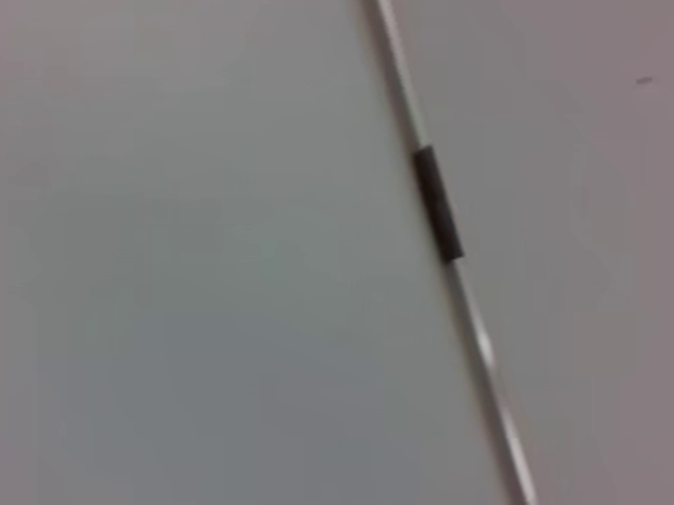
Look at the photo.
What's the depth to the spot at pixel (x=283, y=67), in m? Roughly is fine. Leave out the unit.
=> 0.45
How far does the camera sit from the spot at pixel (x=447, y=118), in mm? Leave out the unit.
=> 439
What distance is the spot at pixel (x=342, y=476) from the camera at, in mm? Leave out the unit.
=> 476
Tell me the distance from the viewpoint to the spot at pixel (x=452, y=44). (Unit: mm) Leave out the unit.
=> 434
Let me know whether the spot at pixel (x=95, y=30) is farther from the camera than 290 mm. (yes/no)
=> yes
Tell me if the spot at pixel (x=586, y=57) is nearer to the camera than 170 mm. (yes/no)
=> no
